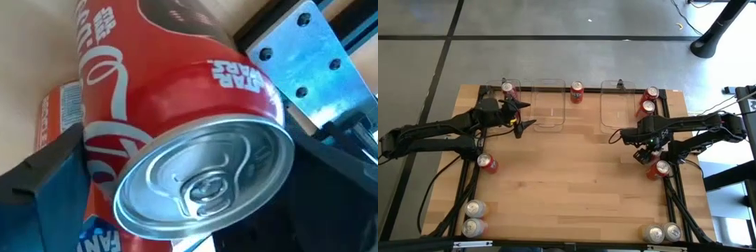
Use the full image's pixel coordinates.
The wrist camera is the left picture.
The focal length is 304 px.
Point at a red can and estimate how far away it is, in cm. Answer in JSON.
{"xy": [171, 146], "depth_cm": 7.8}
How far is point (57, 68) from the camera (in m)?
0.192
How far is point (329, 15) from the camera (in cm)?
20.6
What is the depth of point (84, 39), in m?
0.119
